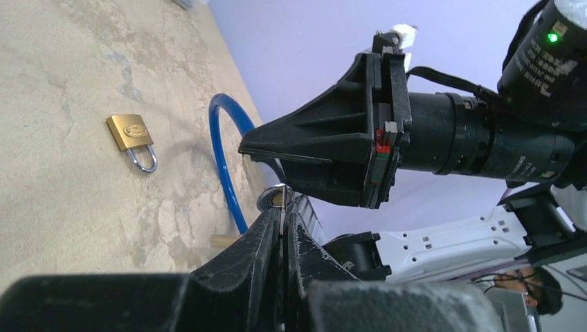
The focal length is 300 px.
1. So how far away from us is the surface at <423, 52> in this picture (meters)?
0.597
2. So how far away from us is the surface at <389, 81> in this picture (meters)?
0.206
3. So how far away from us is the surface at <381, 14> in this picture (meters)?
0.595
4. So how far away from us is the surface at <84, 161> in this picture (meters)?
0.229
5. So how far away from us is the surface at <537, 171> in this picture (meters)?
0.191
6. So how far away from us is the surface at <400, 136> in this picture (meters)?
0.172
